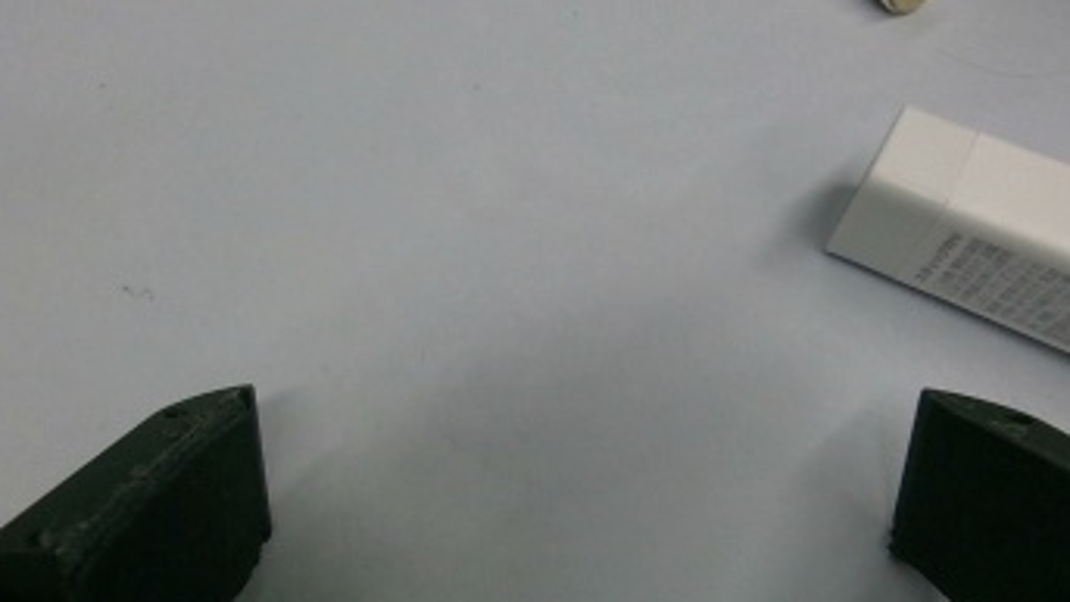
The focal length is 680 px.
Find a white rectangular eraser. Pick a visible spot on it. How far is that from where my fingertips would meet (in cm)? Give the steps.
Where the fingertips would meet: at (578, 413), depth ≈ 11.4 cm
White rectangular eraser: at (1027, 238), depth ≈ 9.8 cm
Ahead = object depth - fingertip depth = 9.8 - 11.4 = -1.6 cm
Right of the fingertips ≈ 6.4 cm
Down from the fingertips ≈ -2.6 cm
Total distance = √(ahead² + right² + down²) = √((-1.6)² + 6.4² + (-2.6)²) = 7.1 cm
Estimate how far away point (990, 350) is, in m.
0.112
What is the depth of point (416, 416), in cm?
10.8
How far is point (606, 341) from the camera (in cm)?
11.3
